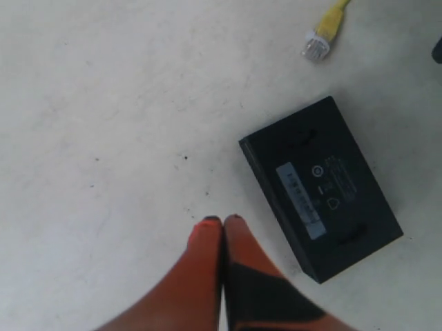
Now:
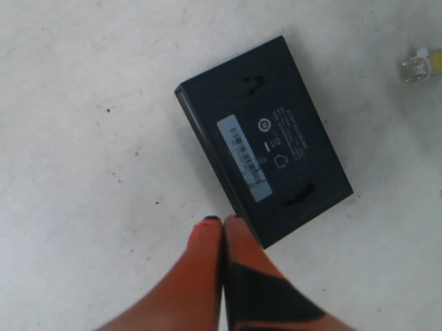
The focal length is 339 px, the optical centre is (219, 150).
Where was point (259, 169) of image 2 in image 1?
[313, 210]
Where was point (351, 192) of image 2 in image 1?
[402, 234]
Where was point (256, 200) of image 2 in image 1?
[312, 238]
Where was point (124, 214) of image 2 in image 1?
hidden
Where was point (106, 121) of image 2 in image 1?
[184, 166]
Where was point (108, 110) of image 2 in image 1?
[186, 157]
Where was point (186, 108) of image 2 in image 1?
[250, 156]
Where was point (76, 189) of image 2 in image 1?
[158, 223]
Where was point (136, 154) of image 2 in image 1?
[206, 193]
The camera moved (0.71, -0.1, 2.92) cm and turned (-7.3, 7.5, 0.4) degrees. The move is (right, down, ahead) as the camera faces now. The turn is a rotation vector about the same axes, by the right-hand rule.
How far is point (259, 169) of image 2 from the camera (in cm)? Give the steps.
Match in image 1: (313, 210)
Lens distortion: small
With the camera's turn undone = (313, 210) rotated by (7.3, -7.5, -0.4) degrees = (266, 165)
Disparity in x = 266 - 259 = 7 px, too small to triangulate
Estimated depth: about 14.9 cm
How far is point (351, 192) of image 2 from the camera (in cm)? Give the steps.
Match in image 1: (402, 234)
Lens distortion: small
With the camera's turn undone = (402, 234) rotated by (7.3, -7.5, -0.4) degrees = (345, 185)
Disparity in y = 185 - 192 = -7 px, too small to triangulate
Estimated depth: about 16.5 cm
